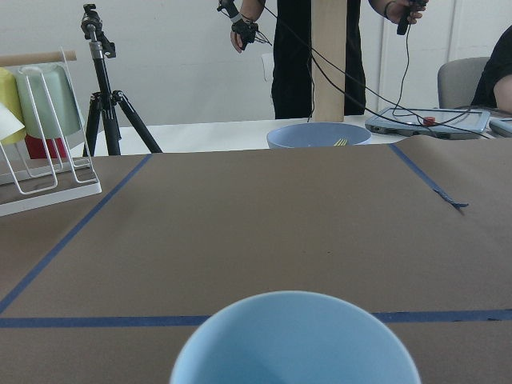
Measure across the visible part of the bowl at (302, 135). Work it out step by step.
Physical size: about 19.8 cm
Opposite edges: (266, 136), (369, 132)
Apparent size = sqrt((369 - 266)^2 + (136 - 132)^2) = 103 px
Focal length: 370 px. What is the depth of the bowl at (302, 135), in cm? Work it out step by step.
Depth = focal length * physical size / apparent size = 370 * 19.8 / 103 = 71.1 cm
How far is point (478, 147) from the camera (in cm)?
56.5
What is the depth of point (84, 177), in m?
0.519
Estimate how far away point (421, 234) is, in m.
0.350
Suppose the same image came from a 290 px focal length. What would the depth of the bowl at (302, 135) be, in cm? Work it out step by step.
Depth = focal length * physical size / apparent size = 290 * 19.8 / 103 = 55.7 cm
